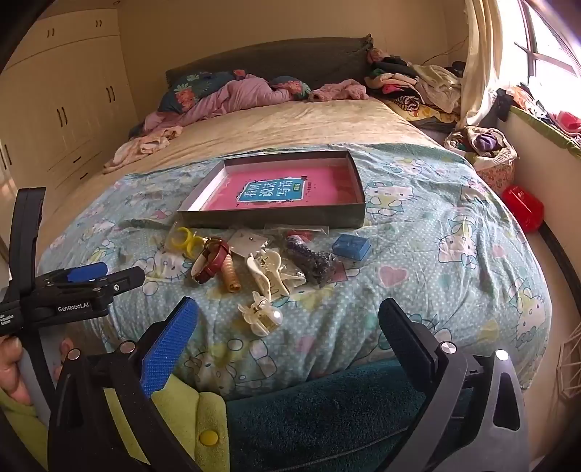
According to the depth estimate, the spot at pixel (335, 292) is 24.3 cm from the camera.
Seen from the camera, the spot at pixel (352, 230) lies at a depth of 32.2 cm.
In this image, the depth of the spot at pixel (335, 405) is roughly 14.2 cm.
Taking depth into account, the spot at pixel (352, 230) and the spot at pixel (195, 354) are 27.5 cm apart.
